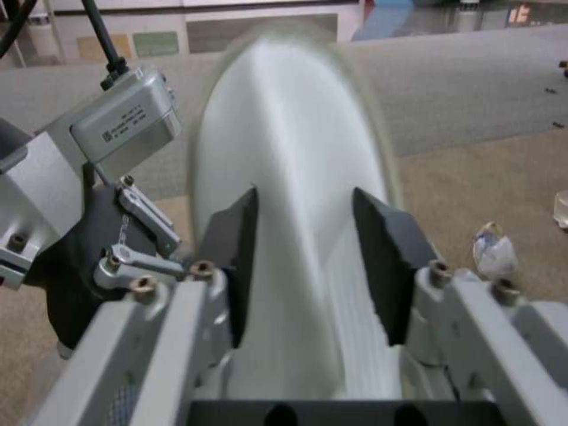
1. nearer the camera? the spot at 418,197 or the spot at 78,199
spot at 78,199
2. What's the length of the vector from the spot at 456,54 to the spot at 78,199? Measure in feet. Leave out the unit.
9.5
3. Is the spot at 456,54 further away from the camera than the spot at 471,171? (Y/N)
Y
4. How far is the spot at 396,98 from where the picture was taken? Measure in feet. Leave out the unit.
5.1
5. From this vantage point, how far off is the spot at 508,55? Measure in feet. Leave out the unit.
7.5
